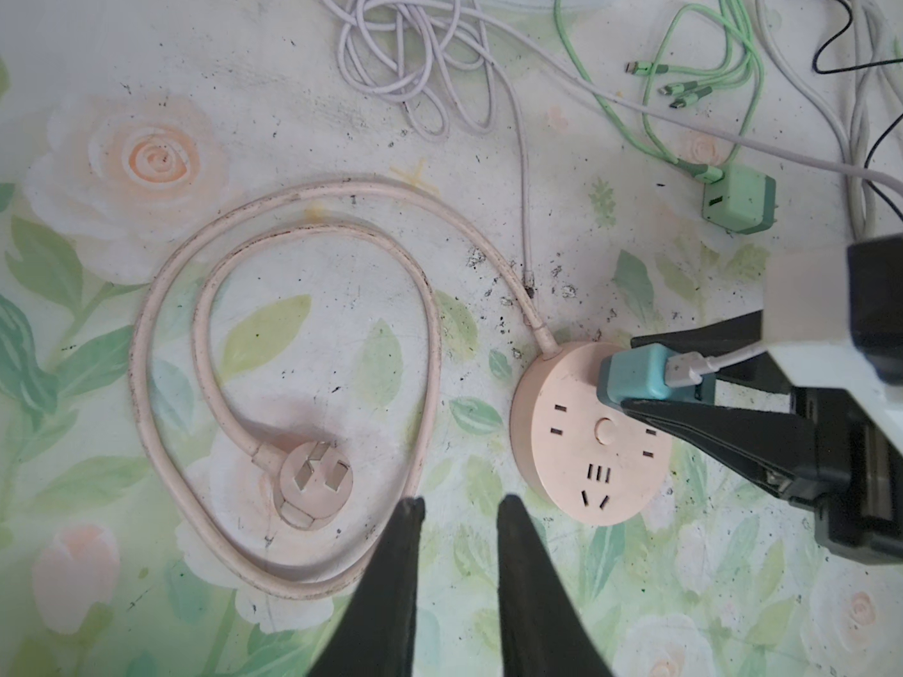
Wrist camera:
Query: In image coordinates where x increases rightward, what sign, negative or positive, does the horizontal displacement from the round pink socket hub to the three-pin plug seen at (x=311, y=479) have?
A) positive B) negative
Result: B
Query: If the three-pin plug seen at (x=311, y=479) were moved to the other side of the small teal charger plug seen at (x=633, y=380), which way would it travel in the picture, left or right?
A) right B) left
Result: A
